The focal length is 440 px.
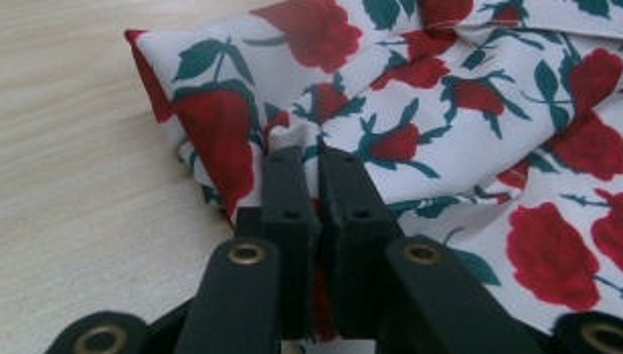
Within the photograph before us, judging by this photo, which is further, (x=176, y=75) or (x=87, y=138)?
(x=87, y=138)

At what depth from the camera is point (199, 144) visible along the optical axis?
0.10 metres

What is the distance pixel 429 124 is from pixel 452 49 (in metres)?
0.06

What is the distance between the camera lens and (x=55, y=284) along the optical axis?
0.345 ft

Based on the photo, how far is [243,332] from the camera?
0.181 feet

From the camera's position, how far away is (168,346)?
0.211ft

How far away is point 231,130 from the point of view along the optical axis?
0.10m

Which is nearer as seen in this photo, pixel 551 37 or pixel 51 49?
pixel 51 49

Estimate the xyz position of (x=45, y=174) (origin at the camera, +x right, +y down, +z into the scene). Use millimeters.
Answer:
(-76, 0, 118)

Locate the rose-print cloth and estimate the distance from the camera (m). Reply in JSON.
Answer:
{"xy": [488, 106], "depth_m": 0.146}

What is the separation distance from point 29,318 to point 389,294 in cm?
8.6

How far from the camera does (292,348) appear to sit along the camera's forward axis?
0.09 metres

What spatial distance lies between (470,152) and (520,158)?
0.085 feet

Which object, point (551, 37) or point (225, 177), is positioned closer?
point (225, 177)

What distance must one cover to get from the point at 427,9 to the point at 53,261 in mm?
155

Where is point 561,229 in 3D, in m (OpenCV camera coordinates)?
(0.066, 0.014, 0.125)

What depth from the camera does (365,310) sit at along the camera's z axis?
81 millimetres

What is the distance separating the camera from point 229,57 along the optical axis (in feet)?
0.35
